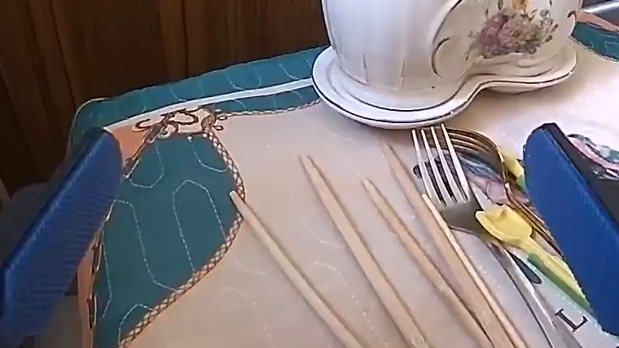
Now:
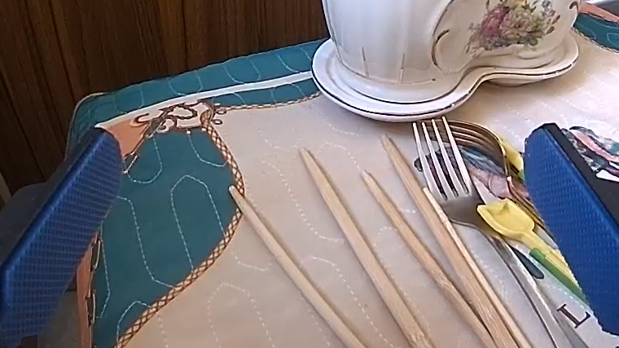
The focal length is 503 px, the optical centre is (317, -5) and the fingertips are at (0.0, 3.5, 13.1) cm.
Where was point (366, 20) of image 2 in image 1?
[366, 28]
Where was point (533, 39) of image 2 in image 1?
[531, 48]
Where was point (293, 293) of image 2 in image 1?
[294, 297]
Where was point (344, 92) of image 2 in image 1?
[345, 99]
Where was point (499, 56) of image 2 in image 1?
[498, 64]
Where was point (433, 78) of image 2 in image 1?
[433, 86]
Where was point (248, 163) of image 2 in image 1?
[248, 168]
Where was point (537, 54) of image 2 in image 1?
[536, 62]
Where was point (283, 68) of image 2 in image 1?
[284, 75]
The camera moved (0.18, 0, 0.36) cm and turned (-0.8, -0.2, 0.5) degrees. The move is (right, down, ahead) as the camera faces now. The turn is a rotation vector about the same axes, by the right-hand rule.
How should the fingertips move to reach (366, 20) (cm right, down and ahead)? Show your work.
Same point in image 1: (366, 28)
Lens distortion: small
Corrected for the turn = (366, 28) rotated by (0.8, 0.2, -0.5) degrees = (368, 21)
Disparity in x = 368 − 366 = 2 px, too small to triangulate
Depth by eye ≈ 24.7 cm
Right of the camera = (x − centre x) × depth ÷ focal length = (366 − 317) × 24.7 ÷ 503 = 2.4 cm
Down from the camera = (y − centre y) × depth ÷ focal length = (20 − (-5)) × 24.7 ÷ 503 = 1.2 cm
Offset = (right, down, depth) − fingertips = (2.4, 1.2, 24.7) − (0.0, 3.5, 13.1) = (2.4, -2.3, 11.6) cm
Would the fingertips close on that exact spot? no
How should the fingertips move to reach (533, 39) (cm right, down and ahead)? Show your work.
Same point in image 1: (531, 48)
Lens distortion: too large to triangulate
Depth by eye ≈ 28.1 cm
Right of the camera ≈ 12.9 cm
Down from the camera ≈ 2.6 cm
Offset = (right, down, depth) − fingertips = (12.9, 2.6, 28.1) − (0.0, 3.5, 13.1) = (12.9, -0.9, 15.0) cm
Would the fingertips close on that exact spot? no
